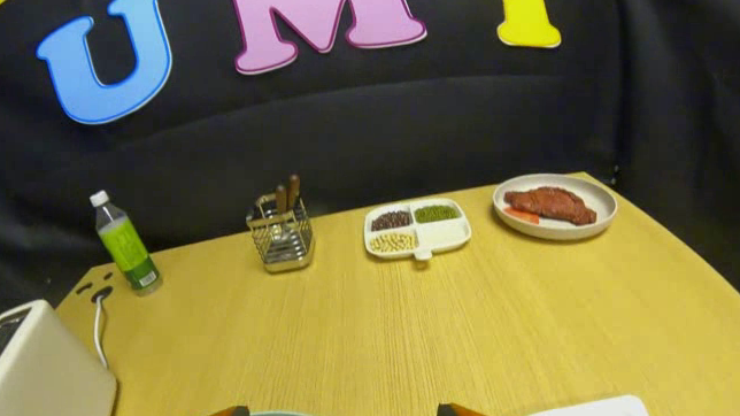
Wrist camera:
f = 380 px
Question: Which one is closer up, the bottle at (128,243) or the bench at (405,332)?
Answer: bench

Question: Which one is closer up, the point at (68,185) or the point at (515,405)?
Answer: point at (515,405)

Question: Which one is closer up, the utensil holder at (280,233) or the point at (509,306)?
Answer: point at (509,306)

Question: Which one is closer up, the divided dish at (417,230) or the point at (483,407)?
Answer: point at (483,407)

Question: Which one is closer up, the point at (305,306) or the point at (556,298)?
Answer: point at (556,298)

